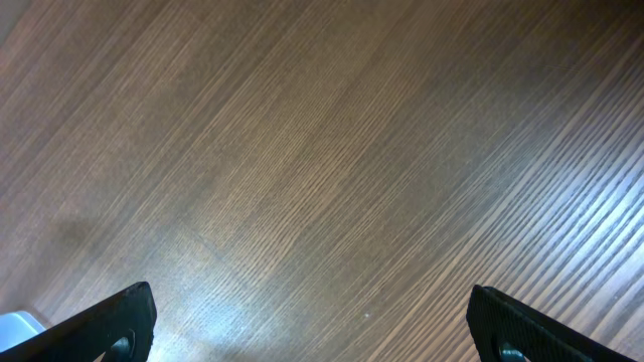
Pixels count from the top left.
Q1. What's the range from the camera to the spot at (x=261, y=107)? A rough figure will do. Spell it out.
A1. thirty-two centimetres

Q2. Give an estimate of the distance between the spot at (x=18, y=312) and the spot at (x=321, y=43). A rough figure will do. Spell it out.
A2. forty-two centimetres

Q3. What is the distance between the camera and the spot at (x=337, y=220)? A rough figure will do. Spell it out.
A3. thirty-one centimetres

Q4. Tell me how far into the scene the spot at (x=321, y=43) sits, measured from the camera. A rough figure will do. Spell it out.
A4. thirty-one centimetres

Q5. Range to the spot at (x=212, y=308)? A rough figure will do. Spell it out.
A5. thirty-two centimetres

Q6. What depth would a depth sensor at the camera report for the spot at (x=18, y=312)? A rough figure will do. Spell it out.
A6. thirty-four centimetres

